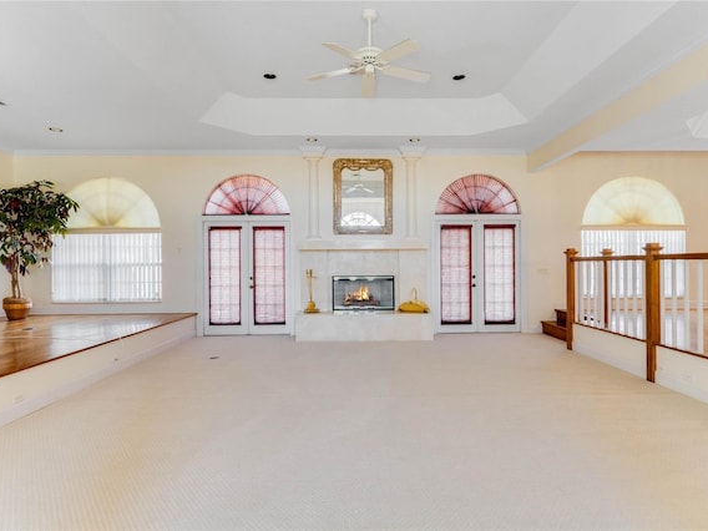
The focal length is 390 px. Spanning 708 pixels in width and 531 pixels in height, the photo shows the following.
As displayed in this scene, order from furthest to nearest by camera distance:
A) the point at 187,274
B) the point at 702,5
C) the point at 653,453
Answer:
the point at 187,274, the point at 702,5, the point at 653,453

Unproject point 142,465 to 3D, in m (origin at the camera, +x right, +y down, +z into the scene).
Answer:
(-1.33, 1.26, 2.49)

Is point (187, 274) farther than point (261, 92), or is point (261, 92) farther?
point (187, 274)

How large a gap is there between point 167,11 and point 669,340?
6119mm

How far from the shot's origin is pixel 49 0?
127 inches

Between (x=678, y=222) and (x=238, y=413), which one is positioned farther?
(x=678, y=222)

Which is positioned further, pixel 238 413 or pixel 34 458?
pixel 238 413

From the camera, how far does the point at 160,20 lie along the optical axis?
378 cm

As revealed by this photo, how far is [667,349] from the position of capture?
12.5 ft

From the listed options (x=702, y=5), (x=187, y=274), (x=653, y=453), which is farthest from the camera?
(x=187, y=274)

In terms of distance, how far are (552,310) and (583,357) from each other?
1990 mm

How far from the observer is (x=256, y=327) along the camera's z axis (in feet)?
22.9

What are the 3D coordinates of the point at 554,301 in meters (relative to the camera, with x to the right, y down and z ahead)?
(3.61, 0.64, 6.94)

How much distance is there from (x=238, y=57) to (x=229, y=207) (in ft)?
9.79

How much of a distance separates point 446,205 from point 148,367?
531 cm

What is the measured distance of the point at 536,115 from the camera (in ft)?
17.5

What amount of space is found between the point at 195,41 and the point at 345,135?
2490 mm

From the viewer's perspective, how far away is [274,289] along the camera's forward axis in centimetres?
699

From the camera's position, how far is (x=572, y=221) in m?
7.01

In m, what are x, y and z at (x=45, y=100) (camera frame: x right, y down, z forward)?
(-3.82, -2.05, 4.90)

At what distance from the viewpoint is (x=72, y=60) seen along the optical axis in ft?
13.2

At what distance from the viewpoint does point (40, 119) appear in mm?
5519

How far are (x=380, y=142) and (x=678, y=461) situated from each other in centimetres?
547
